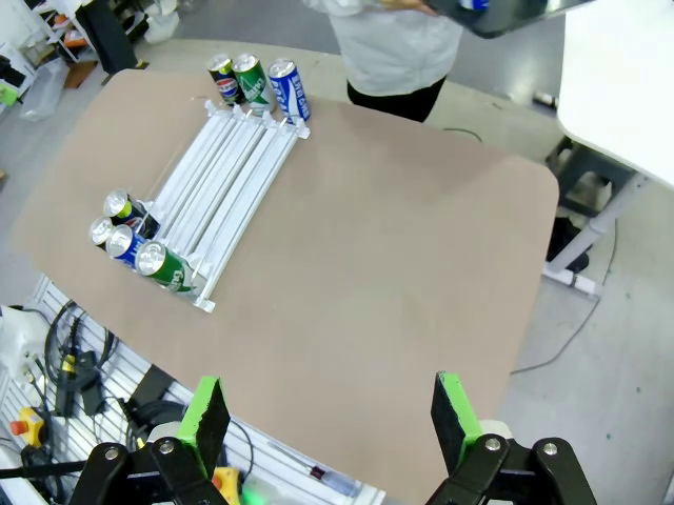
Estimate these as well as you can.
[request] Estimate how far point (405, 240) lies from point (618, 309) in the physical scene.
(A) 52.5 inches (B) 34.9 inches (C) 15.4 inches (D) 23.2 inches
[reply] A
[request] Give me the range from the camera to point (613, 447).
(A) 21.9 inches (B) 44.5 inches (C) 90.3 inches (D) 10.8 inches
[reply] B
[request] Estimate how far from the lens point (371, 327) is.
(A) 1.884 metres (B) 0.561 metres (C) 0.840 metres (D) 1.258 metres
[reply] B
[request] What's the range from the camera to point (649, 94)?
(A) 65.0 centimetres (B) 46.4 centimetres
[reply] A
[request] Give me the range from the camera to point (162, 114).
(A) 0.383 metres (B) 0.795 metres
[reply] B
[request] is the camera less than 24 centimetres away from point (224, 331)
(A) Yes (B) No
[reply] B
